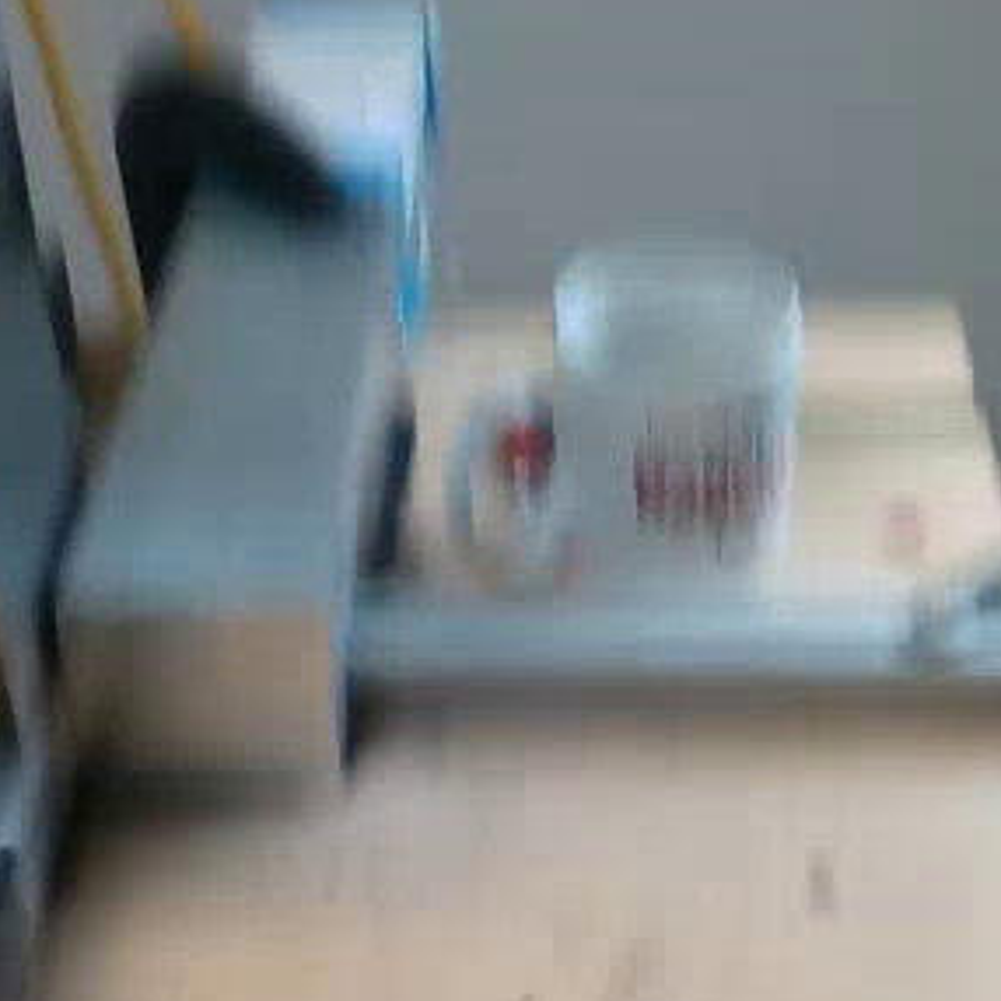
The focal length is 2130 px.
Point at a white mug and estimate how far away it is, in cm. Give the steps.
Pixel: (638, 456)
Edge pixels: (470, 416), (792, 416)
Size in the image = 792 − 470 = 322 px
Actual size ≈ 10.5 cm
Depth = focal length × actual size / size in the image = 2130 × 10.5 / 322 = 69.5 cm
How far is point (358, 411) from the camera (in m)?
0.697
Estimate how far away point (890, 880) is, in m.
0.607
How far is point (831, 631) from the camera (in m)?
0.659
